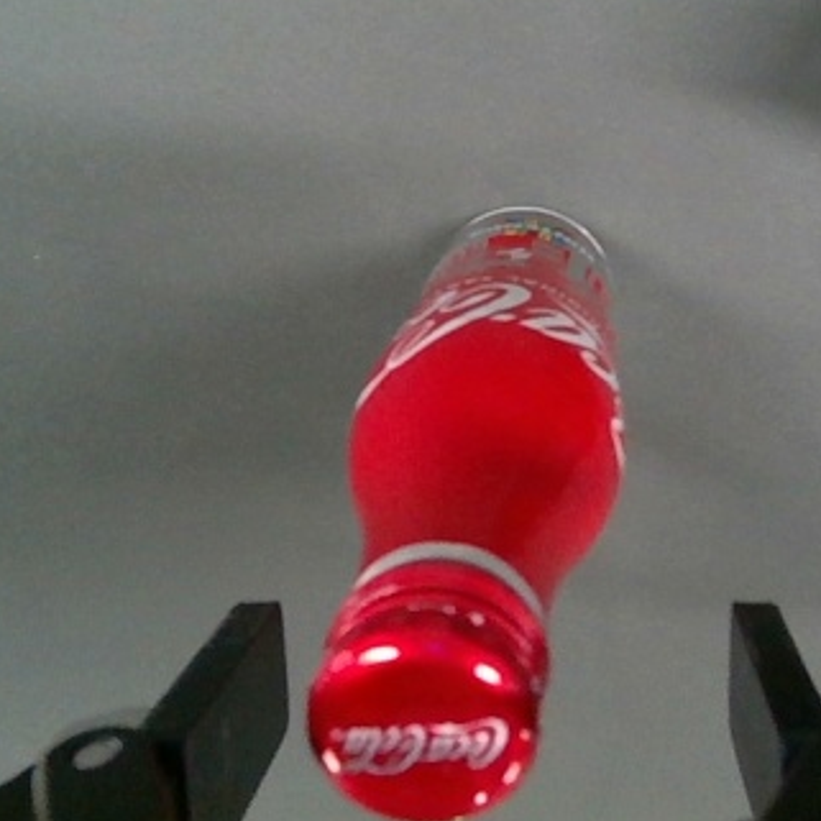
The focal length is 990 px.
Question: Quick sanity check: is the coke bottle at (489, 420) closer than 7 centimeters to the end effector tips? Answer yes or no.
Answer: Yes.

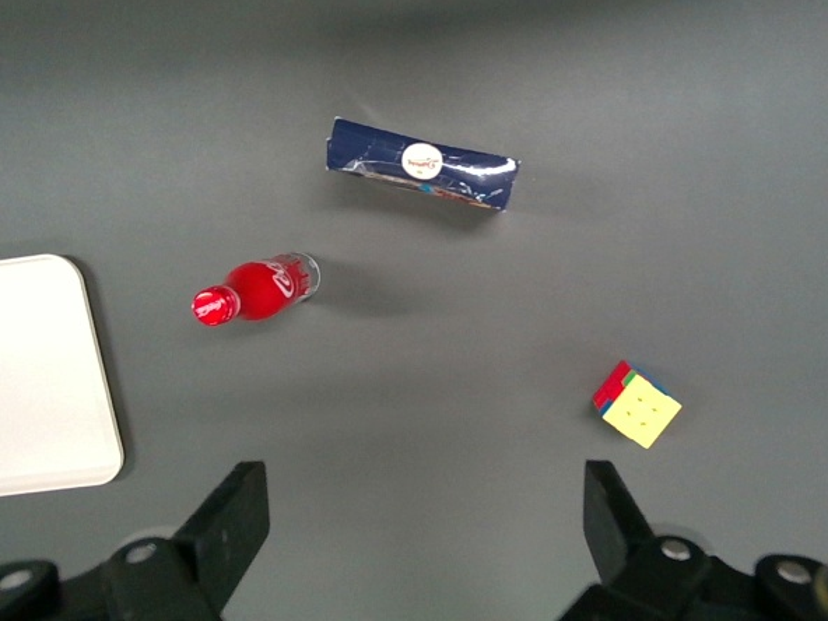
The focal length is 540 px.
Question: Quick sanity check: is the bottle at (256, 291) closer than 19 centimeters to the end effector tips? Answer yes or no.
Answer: No.

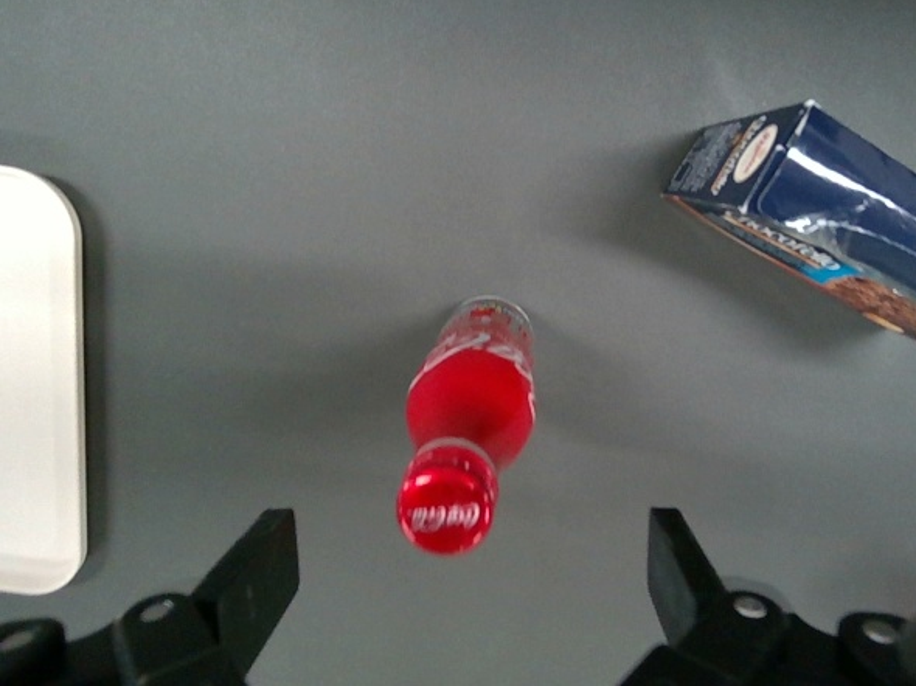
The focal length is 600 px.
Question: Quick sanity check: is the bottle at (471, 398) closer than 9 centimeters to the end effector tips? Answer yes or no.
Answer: Yes.

